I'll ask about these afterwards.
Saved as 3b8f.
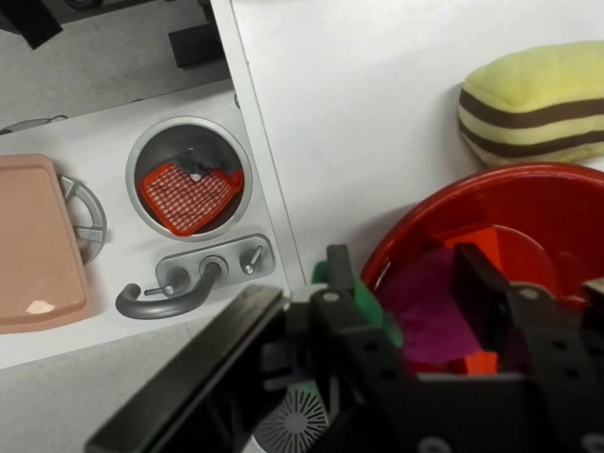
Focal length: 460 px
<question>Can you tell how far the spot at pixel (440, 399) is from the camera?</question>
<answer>8.2 cm.</answer>
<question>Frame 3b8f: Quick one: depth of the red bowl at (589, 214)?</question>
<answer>19.6 cm.</answer>
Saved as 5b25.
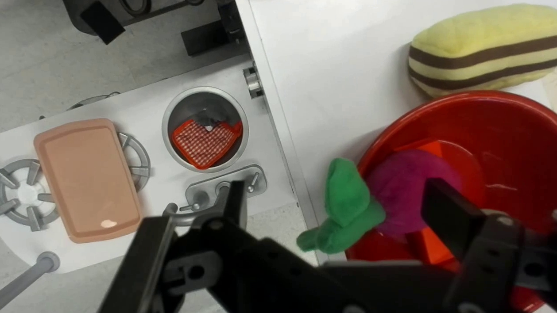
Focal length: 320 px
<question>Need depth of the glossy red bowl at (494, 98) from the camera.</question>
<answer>18.2 cm.</answer>
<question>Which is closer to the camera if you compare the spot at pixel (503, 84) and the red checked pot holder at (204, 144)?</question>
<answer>The spot at pixel (503, 84).</answer>
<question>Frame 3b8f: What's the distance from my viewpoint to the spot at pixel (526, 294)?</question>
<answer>12.1 cm.</answer>
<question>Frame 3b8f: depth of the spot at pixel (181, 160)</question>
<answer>62.3 cm.</answer>
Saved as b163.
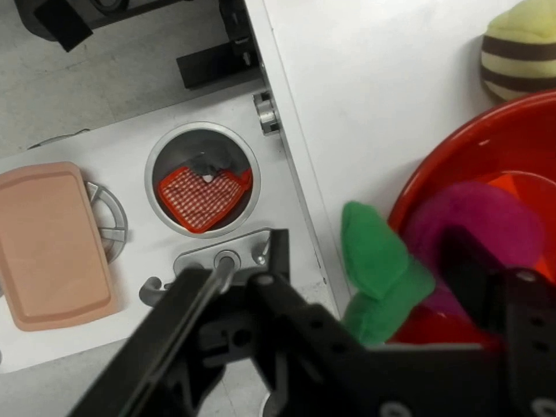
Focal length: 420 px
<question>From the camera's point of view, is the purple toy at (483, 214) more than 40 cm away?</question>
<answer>No.</answer>
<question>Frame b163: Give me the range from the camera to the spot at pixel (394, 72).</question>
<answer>21.2 cm.</answer>
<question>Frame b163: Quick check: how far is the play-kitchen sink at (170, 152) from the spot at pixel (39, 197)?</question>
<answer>18.2 cm.</answer>
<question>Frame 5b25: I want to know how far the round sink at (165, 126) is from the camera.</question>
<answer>60.8 cm.</answer>
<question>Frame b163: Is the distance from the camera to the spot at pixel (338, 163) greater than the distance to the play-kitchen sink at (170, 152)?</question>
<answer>No.</answer>
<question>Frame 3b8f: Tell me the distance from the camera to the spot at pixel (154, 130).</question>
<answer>59.8 cm.</answer>
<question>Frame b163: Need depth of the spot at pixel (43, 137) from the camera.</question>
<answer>104.2 cm.</answer>
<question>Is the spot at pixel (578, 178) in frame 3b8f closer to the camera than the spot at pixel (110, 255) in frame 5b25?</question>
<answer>Yes.</answer>
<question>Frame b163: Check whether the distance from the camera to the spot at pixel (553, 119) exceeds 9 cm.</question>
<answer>Yes.</answer>
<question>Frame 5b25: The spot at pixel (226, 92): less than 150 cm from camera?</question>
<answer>Yes.</answer>
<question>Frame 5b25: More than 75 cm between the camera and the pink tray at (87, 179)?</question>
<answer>No.</answer>
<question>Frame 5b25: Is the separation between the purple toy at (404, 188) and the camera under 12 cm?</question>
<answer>No.</answer>
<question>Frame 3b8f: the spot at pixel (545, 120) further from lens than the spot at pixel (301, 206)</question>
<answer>No.</answer>
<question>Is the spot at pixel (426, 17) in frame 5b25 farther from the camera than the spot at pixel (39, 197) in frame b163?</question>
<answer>No.</answer>
